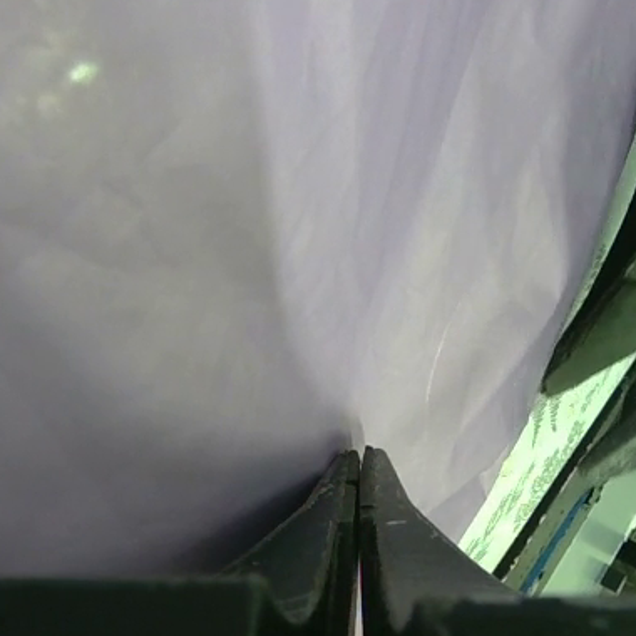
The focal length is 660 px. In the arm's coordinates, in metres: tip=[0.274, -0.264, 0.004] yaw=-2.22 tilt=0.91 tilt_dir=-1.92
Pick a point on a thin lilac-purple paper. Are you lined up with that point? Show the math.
Thin lilac-purple paper: pixel (169, 238)
Spot straight below the gripper: (350, 463)
Gap right in the picture: about -0.037 m
Gap up in the picture: about 0.069 m
Picture right, in the arm's axes = (cos(yaw), sin(yaw)) = (cos(-2.22), sin(-2.22)) = (-0.605, -0.797)
Picture up, in the arm's axes = (-sin(yaw), cos(yaw)) = (0.797, -0.605)
Move = gap right * picture right + gap up * picture up = -0.037 * (-0.605, -0.797) + 0.069 * (0.797, -0.605) = (0.077, -0.012) m
Goal = tip + move = (0.274, -0.264) + (0.077, -0.012) = (0.351, -0.276) m
Length of the move = sqrt(0.077^2 + (-0.012)^2) = 0.078 m
Lined up (within 0.02 m)? 0.078 >= 0.02, so no
